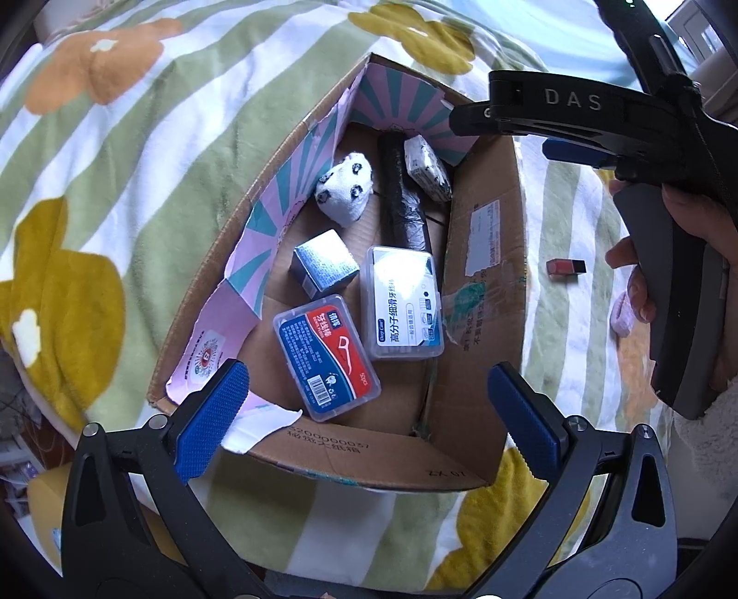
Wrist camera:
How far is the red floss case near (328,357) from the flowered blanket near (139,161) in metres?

0.264 meters

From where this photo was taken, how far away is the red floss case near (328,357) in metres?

Around 0.184 meters.

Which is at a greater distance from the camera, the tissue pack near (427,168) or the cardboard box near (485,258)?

The tissue pack sits farther back.

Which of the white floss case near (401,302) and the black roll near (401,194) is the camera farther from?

That would be the black roll.

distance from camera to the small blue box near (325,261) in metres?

The small blue box near (325,261) sits about 0.197 meters away.

